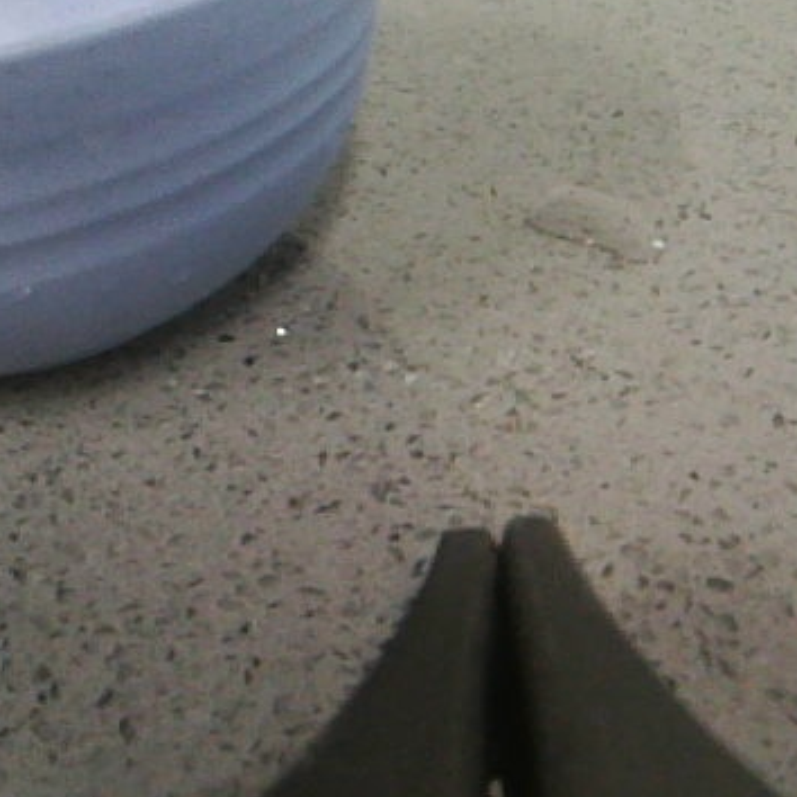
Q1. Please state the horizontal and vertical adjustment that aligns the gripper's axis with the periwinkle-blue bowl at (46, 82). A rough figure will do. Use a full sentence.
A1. It's 5 cm left and 5 cm up in the gripper's frame.

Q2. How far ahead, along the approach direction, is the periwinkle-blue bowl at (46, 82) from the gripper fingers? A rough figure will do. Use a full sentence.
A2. The remaining forward travel before the fingers are even with the periwinkle-blue bowl at (46, 82) is 3 cm.

